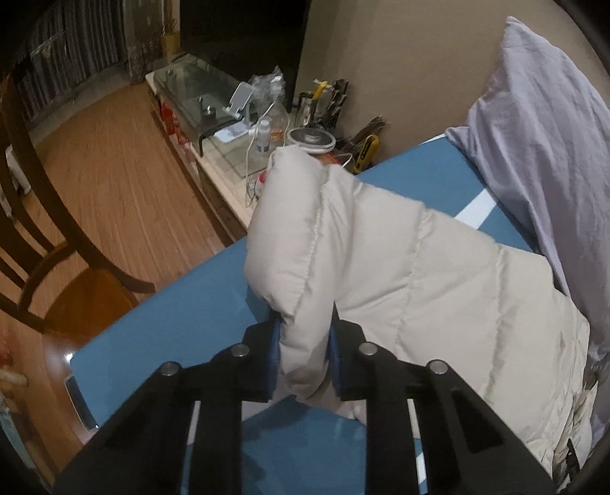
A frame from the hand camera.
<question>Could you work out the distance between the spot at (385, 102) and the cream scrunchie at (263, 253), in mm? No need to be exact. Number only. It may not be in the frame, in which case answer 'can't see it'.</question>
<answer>can't see it</answer>
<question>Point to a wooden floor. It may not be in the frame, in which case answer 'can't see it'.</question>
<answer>(114, 178)</answer>
